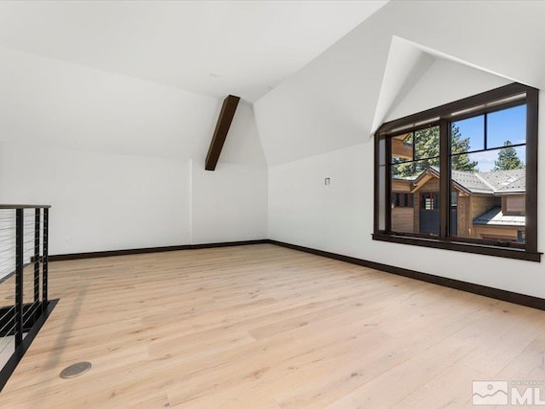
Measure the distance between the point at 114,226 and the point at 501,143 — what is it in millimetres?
6371

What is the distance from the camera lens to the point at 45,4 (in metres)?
2.56

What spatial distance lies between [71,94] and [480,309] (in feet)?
20.0

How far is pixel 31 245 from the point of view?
15.2ft

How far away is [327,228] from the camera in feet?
17.4

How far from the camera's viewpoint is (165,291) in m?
3.20

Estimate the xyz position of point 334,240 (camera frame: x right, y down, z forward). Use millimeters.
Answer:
(1186, 701, 5138)

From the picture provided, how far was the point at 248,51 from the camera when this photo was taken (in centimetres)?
341

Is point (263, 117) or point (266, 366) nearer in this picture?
point (266, 366)

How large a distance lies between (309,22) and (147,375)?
3.47 m

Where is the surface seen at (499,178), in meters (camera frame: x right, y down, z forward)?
(2.66, -0.30, 3.19)

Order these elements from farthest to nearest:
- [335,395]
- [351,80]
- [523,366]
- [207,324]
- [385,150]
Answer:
[385,150] > [351,80] > [207,324] > [523,366] > [335,395]

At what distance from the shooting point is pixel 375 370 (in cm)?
173

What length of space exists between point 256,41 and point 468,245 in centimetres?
355

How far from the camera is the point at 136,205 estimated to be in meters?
5.56

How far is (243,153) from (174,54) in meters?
3.26

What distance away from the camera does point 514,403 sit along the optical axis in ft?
4.84

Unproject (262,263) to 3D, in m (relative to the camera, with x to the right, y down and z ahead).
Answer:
(-0.18, 1.06, 4.74)

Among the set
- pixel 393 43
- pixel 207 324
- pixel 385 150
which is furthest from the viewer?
pixel 385 150

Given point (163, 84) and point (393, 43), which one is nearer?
point (393, 43)

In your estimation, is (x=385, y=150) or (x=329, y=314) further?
(x=385, y=150)

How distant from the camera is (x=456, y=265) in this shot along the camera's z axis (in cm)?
338

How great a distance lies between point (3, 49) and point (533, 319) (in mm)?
6630
